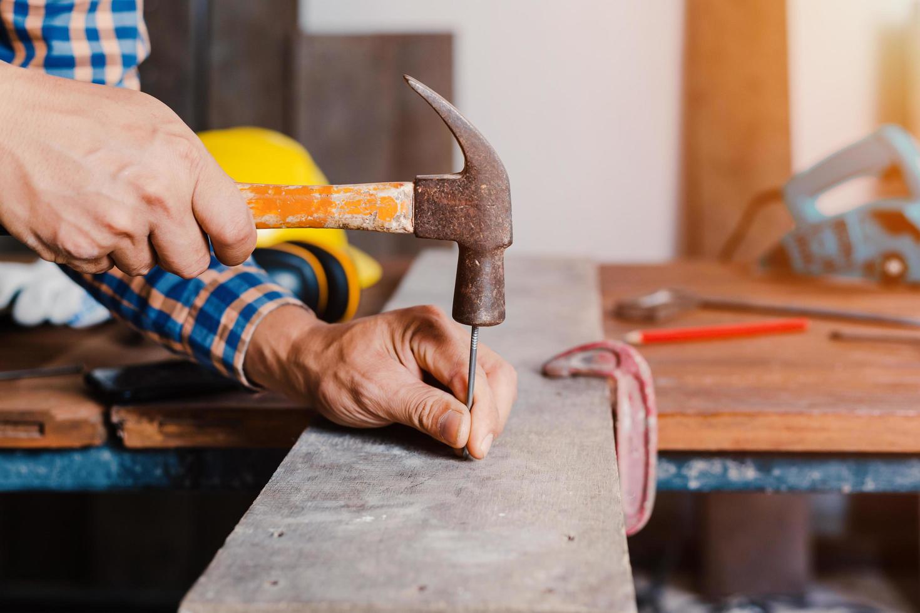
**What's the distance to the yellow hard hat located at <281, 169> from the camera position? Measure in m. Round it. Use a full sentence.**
From the viewpoint of this photo, the yellow hard hat located at <281, 169> is 1.26 meters away.

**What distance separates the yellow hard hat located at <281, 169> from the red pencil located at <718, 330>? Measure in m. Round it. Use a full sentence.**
A string stretched from the yellow hard hat located at <281, 169> to the red pencil located at <718, 330> would measure 0.44 meters.

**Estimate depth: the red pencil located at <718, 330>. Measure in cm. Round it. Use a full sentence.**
The red pencil located at <718, 330> is at a depth of 110 centimeters.

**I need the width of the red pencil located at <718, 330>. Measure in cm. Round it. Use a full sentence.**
For the red pencil located at <718, 330>, the width is 1 centimeter.

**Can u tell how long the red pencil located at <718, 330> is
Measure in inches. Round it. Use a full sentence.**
Tip to tip, the red pencil located at <718, 330> measures about 6 inches.

